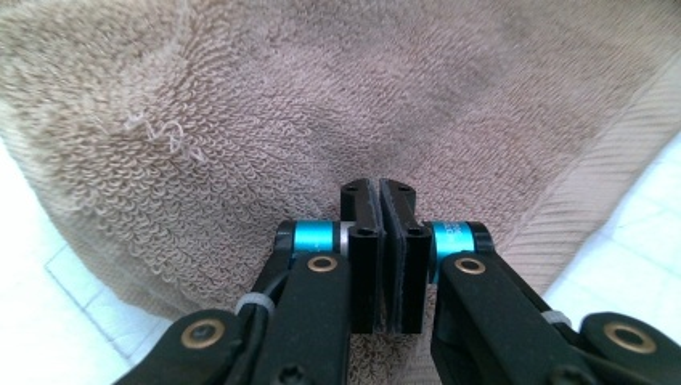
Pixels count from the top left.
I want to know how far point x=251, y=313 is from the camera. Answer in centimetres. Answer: 6.3 cm
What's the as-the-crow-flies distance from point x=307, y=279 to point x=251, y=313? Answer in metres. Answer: 0.012 m
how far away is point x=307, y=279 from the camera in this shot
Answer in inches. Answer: 2.6 in
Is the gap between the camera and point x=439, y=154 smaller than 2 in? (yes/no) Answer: No
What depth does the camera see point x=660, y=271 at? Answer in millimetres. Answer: 105 mm
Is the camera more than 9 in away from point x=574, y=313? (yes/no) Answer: No
